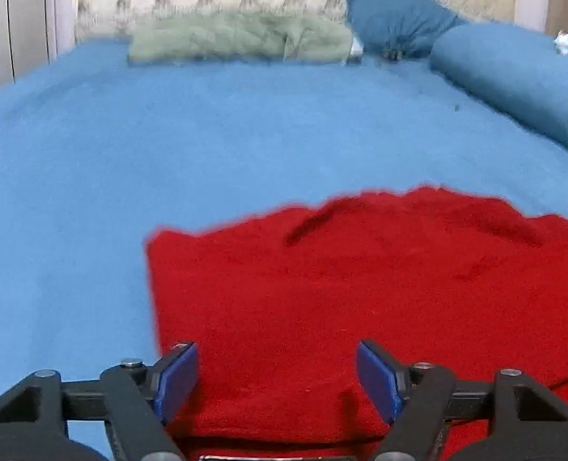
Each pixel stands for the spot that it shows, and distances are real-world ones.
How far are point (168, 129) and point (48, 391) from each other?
0.441 meters

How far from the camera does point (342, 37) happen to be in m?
1.004

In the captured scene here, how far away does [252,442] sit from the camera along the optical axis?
14.5 cm

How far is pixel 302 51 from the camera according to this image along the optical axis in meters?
0.974

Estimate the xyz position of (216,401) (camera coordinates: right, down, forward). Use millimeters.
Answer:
(-30, 76, 161)

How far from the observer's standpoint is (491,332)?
0.690ft

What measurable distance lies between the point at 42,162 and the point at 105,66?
0.572 metres

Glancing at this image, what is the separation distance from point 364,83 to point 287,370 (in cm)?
75.4

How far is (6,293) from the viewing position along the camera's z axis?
0.683 ft

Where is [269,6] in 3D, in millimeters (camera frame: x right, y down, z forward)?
(-50, -794, 1230)

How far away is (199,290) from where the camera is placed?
21.4 centimetres

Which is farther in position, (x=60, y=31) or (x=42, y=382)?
(x=60, y=31)

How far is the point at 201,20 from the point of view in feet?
3.159

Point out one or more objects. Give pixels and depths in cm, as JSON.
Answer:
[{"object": "red knitted garment", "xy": [389, 294], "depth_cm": 23.4}, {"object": "blue bed sheet", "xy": [70, 188], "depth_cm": 33.0}, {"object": "green pillow", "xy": [240, 40], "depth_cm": 94.9}, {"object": "dark blue pillow", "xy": [394, 18], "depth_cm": 114.7}]

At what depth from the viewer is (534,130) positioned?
64.7cm

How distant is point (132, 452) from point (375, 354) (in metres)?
0.087
